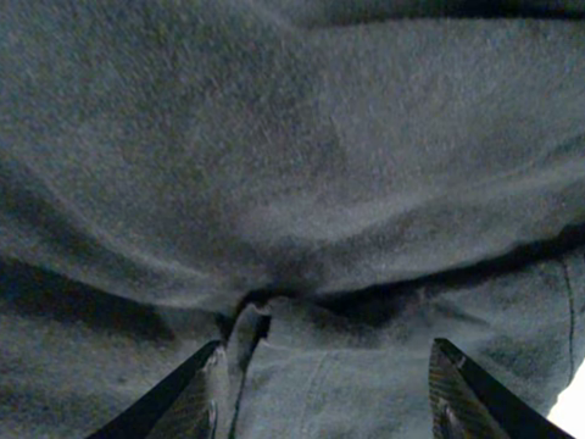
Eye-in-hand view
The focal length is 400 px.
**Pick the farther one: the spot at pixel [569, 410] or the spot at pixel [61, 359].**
spot at pixel [569, 410]

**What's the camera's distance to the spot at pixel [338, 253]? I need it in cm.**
11.5

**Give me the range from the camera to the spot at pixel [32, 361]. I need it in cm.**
11.2

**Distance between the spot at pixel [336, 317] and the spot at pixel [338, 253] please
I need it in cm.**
1.9

